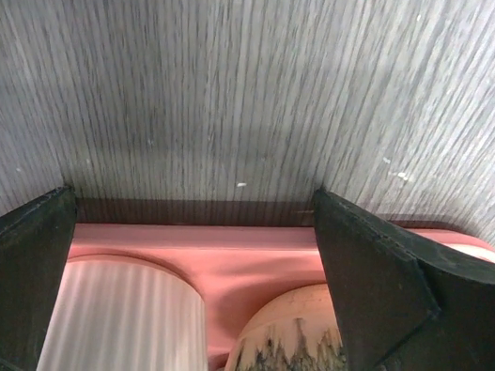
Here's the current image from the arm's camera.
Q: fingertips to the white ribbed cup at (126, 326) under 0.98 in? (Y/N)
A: N
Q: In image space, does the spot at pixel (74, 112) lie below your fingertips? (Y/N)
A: N
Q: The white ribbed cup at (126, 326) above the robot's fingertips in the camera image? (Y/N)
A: N
